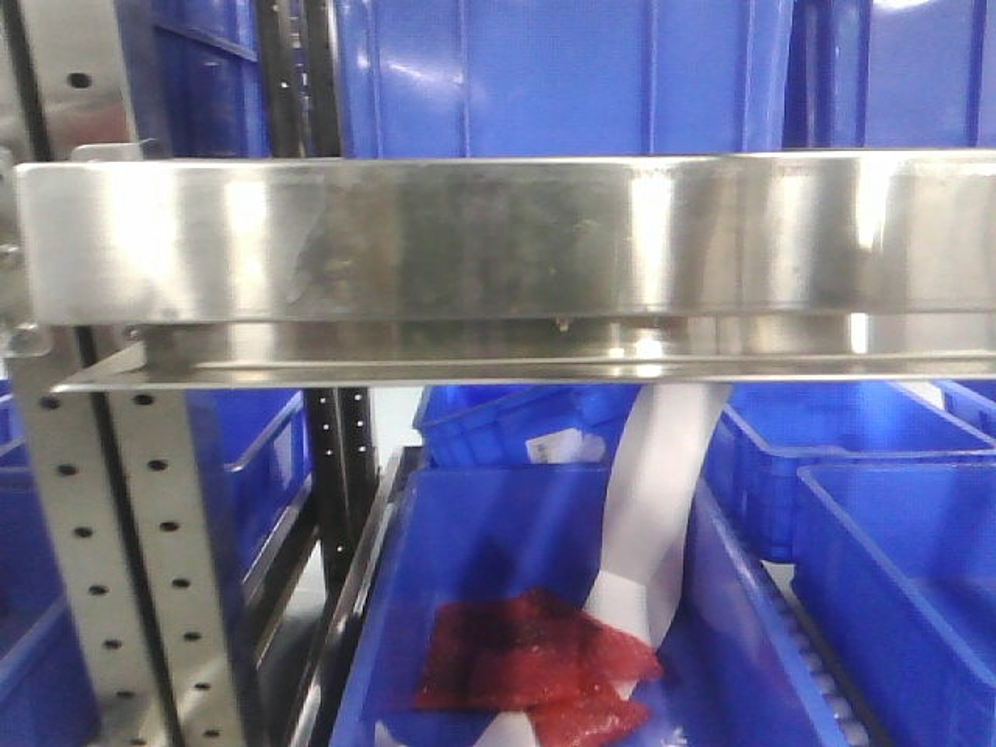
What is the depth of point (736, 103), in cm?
55.3
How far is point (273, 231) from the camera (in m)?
0.321
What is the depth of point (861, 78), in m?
0.678
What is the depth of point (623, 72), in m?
0.553
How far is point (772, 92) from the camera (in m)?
0.559
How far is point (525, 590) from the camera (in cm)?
96.3
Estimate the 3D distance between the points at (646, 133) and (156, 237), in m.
0.366
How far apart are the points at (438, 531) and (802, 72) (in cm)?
64.4
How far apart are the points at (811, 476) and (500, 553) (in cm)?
41.6
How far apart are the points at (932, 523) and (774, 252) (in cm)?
81.2
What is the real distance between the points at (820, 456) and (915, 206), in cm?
120.4
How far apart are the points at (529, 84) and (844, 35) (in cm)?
31.9
